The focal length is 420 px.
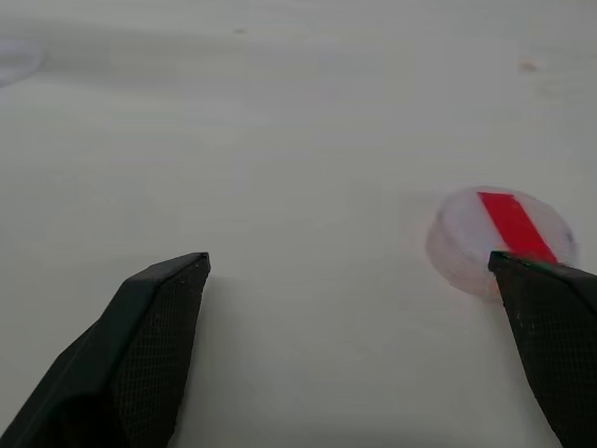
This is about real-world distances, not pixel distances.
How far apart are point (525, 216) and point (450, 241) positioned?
0.025 m

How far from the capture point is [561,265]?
0.269 feet

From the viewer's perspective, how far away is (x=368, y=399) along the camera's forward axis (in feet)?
0.307

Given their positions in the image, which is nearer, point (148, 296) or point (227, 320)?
point (148, 296)

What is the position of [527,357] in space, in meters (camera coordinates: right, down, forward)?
(0.046, 0.027, 0.082)

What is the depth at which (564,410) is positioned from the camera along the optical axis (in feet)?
0.231

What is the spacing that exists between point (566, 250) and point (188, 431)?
0.110 m

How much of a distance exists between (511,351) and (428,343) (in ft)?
0.069

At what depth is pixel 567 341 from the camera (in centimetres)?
7.0

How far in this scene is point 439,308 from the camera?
114 millimetres

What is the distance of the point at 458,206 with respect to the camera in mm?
128

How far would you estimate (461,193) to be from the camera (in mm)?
131

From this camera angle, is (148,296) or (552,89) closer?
(148,296)

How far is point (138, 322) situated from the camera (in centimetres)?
6.5

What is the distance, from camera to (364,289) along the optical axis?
0.117 meters

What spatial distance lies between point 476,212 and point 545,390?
6.2 cm

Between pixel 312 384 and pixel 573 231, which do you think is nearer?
pixel 312 384

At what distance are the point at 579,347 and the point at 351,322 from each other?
0.174ft

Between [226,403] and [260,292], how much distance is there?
3.1 cm

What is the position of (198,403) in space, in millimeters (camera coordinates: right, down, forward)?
(-22, 39, 91)

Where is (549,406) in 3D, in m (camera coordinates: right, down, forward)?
(0.045, 0.033, 0.074)

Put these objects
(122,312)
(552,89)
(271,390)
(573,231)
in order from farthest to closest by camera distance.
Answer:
(552,89) > (573,231) > (271,390) > (122,312)

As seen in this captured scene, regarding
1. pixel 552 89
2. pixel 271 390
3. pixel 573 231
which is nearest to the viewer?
pixel 271 390
